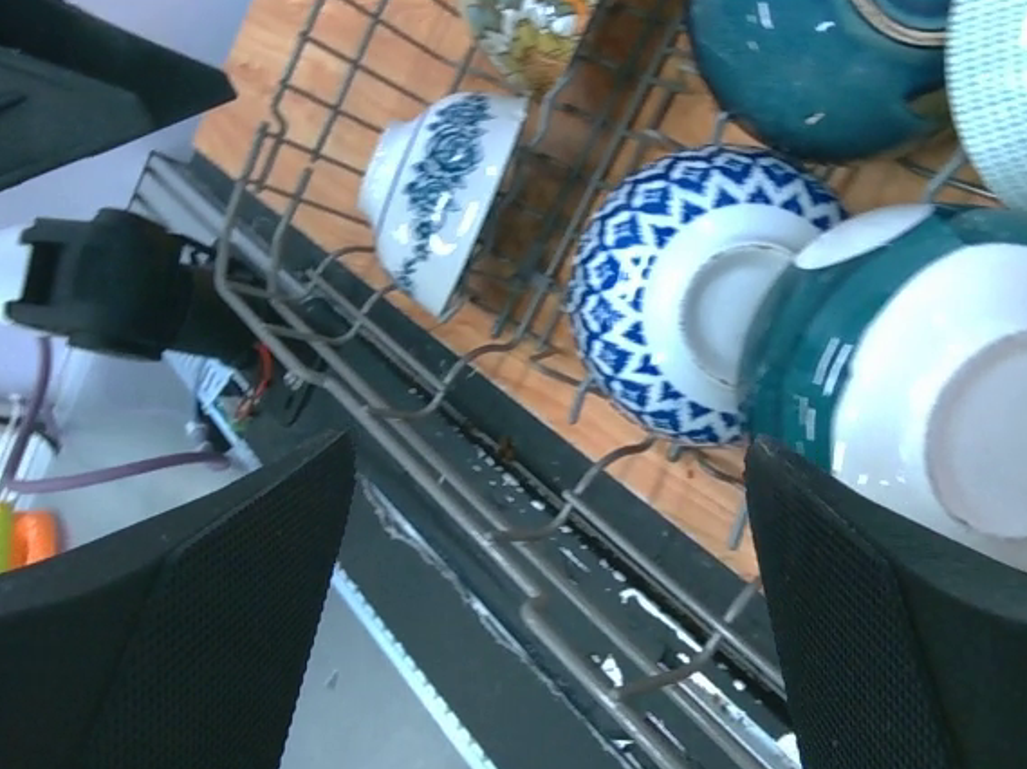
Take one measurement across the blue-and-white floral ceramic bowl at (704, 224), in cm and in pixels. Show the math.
Real size ≈ 10.2 cm
Opposite edges: (627, 414), (746, 149)
Size in pixels = √((746 - 627)² + (414 - 149)²) = 290 px
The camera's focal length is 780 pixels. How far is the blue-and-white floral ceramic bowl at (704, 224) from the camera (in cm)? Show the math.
Depth = focal length · real size / size in pixels = 780 · 10.2 / 290 = 27.4 cm
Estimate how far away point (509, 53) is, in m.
0.347
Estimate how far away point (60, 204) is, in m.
0.736
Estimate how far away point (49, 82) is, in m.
0.247
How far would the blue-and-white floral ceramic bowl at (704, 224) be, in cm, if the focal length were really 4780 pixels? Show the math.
Depth = focal length · real size / size in pixels = 4780 · 10.2 / 290 = 168.1 cm
